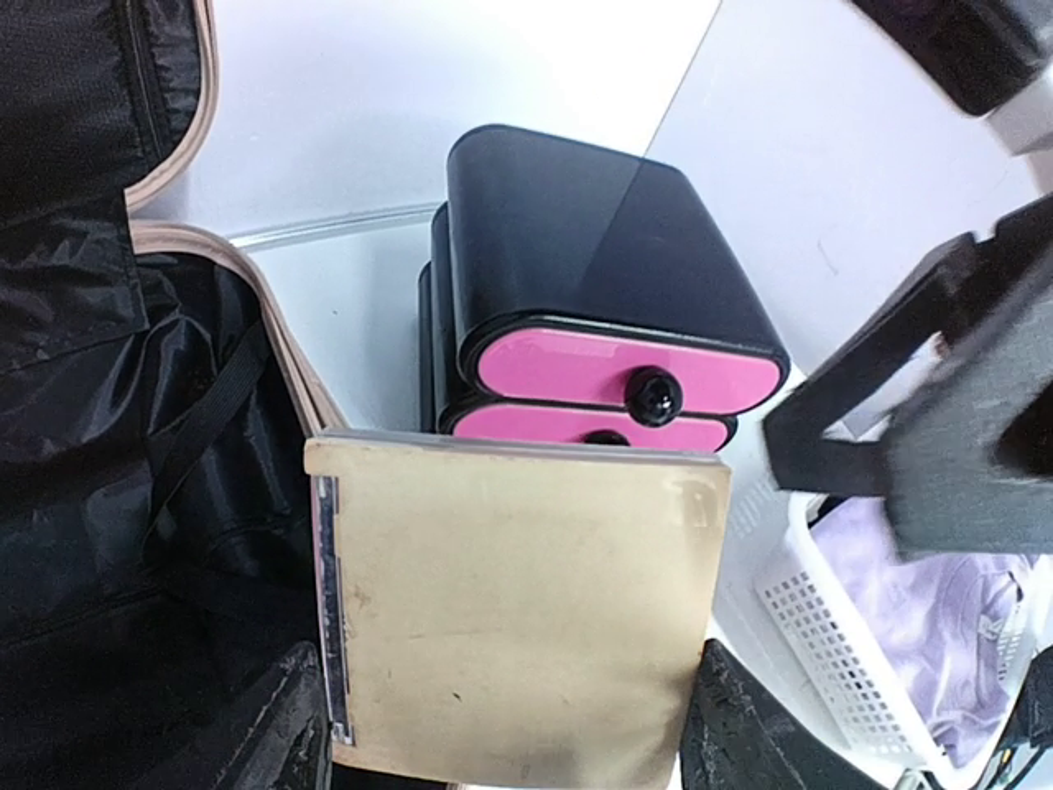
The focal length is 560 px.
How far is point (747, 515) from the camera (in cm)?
44.7
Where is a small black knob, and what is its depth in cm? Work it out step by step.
Pixel: (652, 390)
Edge pixels: (654, 367), (654, 427)
Size in the image = 427 - 367 = 60 px
Physical size ≈ 3.0 cm
Depth = focal length * physical size / size in the image = 560 * 3.0 / 60 = 28.0 cm
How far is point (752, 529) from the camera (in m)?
0.44
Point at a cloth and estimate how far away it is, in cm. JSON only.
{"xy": [938, 609], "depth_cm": 33.6}
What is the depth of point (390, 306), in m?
0.48
